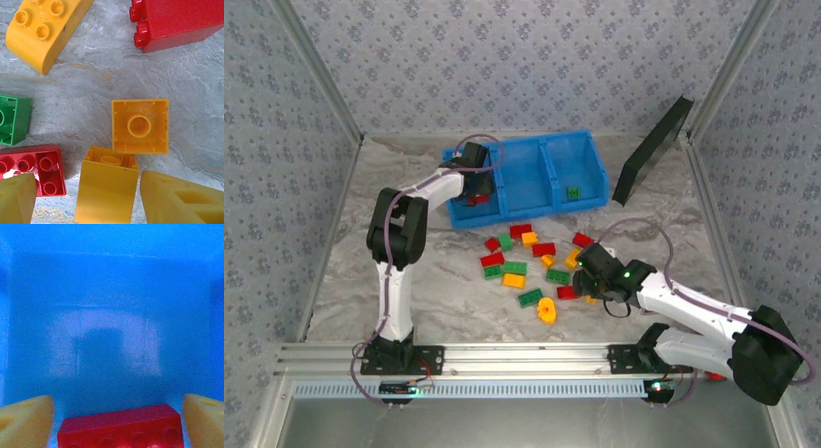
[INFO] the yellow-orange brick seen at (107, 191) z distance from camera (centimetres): 10
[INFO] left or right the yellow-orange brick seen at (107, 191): right
